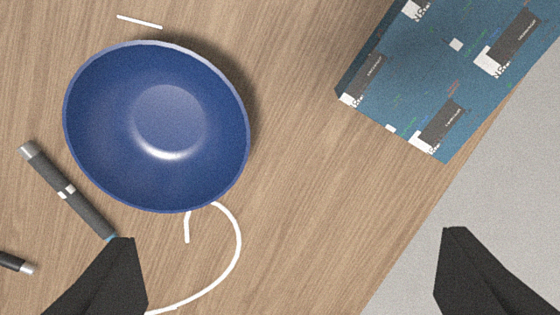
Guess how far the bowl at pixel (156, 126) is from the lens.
348 mm
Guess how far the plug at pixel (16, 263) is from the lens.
404 mm
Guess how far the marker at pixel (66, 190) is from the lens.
364 mm
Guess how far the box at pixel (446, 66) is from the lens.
301 mm
